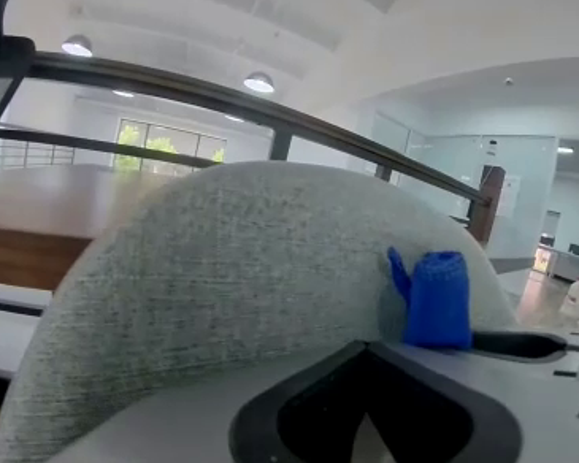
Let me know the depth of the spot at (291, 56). 419.8 cm.
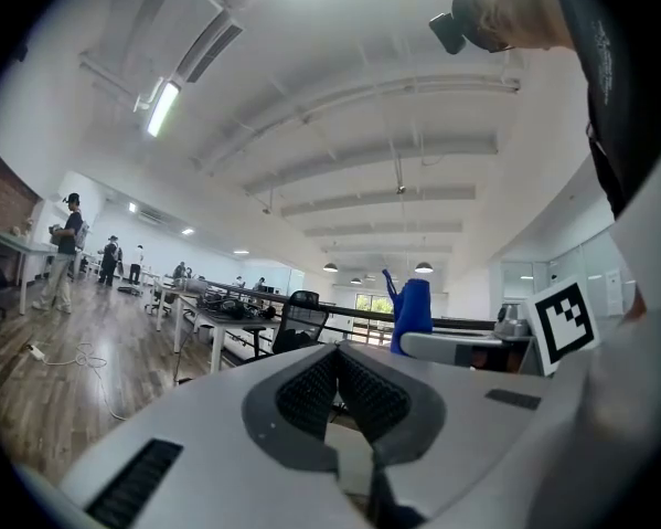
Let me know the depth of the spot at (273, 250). 524.8 cm.
